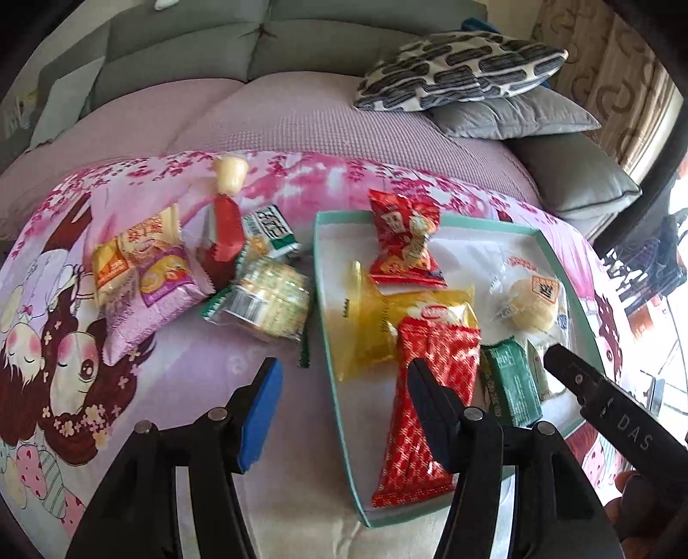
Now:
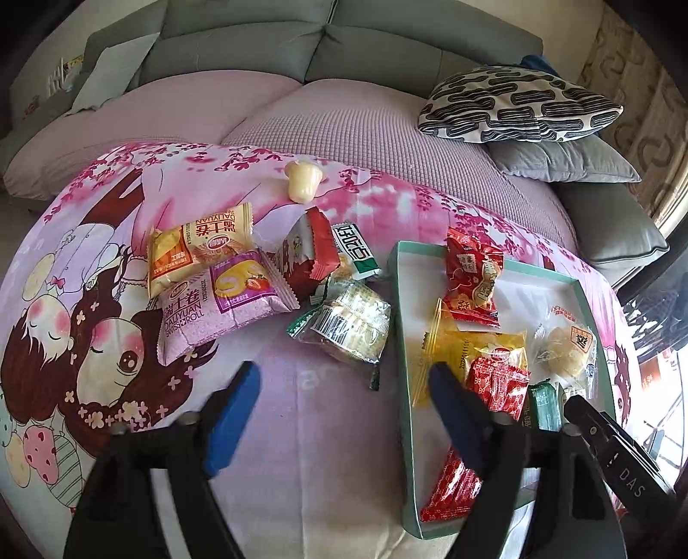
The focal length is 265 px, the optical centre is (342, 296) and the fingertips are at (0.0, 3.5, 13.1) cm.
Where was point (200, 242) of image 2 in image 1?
[132, 248]
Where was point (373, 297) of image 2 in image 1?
[287, 271]
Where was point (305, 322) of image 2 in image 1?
[218, 304]
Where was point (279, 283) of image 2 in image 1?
[197, 272]
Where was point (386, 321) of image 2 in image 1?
[304, 294]
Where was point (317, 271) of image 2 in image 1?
[224, 253]
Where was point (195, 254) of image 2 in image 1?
[130, 260]
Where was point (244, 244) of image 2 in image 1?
[171, 242]
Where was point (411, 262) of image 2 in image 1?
[336, 233]
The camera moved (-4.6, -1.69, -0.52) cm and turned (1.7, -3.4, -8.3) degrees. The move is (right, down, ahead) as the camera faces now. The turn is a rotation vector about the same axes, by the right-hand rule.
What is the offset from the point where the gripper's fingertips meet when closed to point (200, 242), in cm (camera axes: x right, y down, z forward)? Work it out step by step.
Same point in image 1: (132, 248)
Lens distortion: too large to triangulate
Depth by eye ≈ 18.1 cm
Right of the camera ≈ -11.1 cm
Down from the camera ≈ -4.2 cm
Offset = (right, down, depth) - fingertips = (-11.1, -4.2, 18.1) - (0.0, 3.5, 13.1) = (-11.1, -7.7, 5.0) cm
Is that point where the fingertips would close? no
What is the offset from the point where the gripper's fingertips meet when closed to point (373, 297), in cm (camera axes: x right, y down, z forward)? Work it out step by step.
Same point in image 1: (287, 271)
Lens distortion: small
With the camera's turn undone = (287, 271) rotated by (-1.7, 3.4, 8.3) degrees = (307, 273)
Shift in x = 307 - 373 = -66 px
Pixels from centre = 307 - 342 = -35 px
Depth = (focal length · move right - pixels from centre · move ahead) / shift = (265 · (-4.6) - (-35) · (-0.52)) / (-66) = (-1219 - 18.2) / (-66) = -1237.2 / (-66) = 18.7 cm
Right of the camera = (x - centre x) · depth / focal length = (373 - 342) · 18.7 / 265 = 2.2 cm
Down from the camera = (y - centre y) · depth / focal length = (297 - 296) · 18.7 / 265 = 0.1 cm
Offset = (right, down, depth) - fingertips = (2.2, 0.1, 18.7) - (0.0, 3.5, 13.1) = (2.2, -3.4, 5.6) cm
Is that point where the fingertips would close? no
